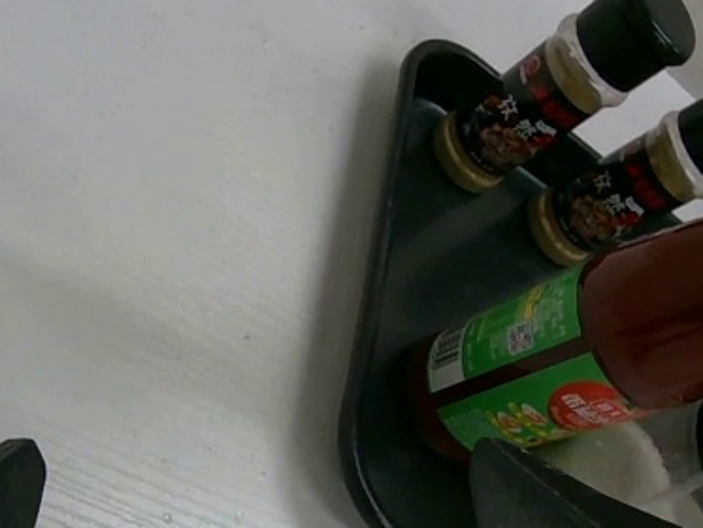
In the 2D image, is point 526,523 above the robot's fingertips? No
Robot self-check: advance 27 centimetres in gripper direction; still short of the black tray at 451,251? No
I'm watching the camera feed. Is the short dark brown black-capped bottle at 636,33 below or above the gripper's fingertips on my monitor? Above
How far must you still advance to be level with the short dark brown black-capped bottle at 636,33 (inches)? 7.1 inches
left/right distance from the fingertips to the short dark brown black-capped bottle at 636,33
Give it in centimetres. Right 13.6 centimetres
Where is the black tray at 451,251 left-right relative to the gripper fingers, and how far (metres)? Right 0.082 metres
